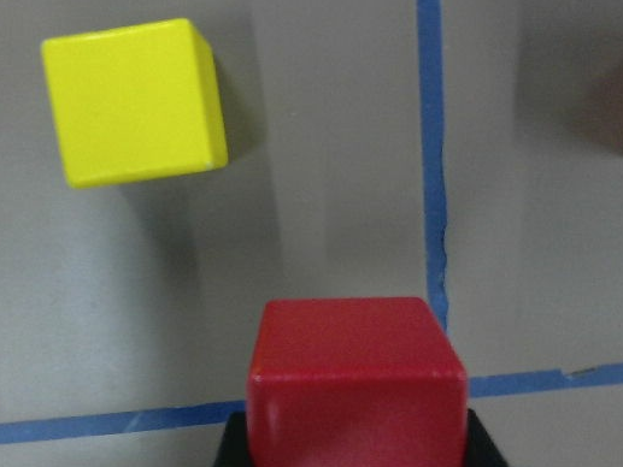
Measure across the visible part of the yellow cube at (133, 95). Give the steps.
Actual size ≈ 5.0 cm
Edges: (123, 26), (147, 180)
Apparent size = √((147 − 123)² + (180 − 26)²) = 156 px
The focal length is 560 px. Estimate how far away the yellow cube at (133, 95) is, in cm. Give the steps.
Depth = focal length × actual size / apparent size = 560 × 5.0 / 156 = 17.9 cm
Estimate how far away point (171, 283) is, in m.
0.242
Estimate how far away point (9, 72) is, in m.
0.228
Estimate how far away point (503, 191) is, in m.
0.238
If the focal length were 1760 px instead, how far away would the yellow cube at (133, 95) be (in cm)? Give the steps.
Depth = focal length × actual size / apparent size = 1760 × 5.0 / 156 = 56.4 cm
